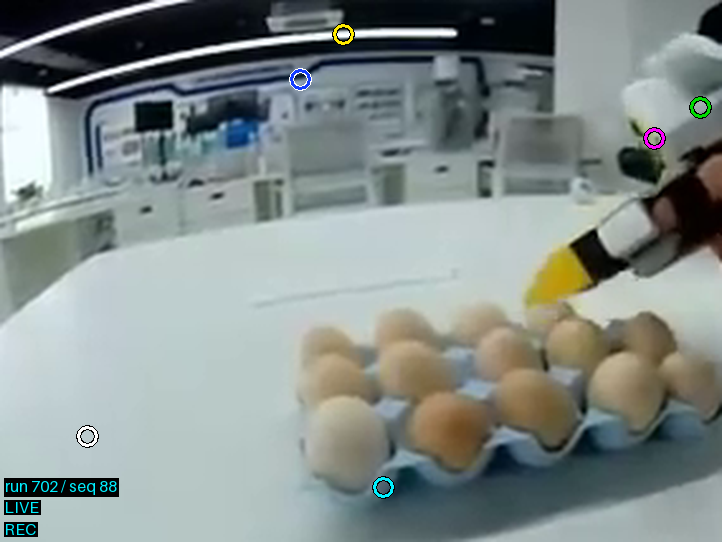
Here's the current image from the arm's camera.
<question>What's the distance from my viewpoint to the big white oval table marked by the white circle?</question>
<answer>361 mm</answer>
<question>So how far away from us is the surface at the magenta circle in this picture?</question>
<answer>279 mm</answer>
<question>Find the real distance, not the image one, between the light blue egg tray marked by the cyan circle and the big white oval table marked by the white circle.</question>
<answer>257 mm</answer>
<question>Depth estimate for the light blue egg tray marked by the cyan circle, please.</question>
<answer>237 mm</answer>
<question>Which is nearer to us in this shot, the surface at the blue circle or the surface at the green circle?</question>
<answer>the surface at the green circle</answer>
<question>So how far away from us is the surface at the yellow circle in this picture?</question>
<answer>6346 mm</answer>
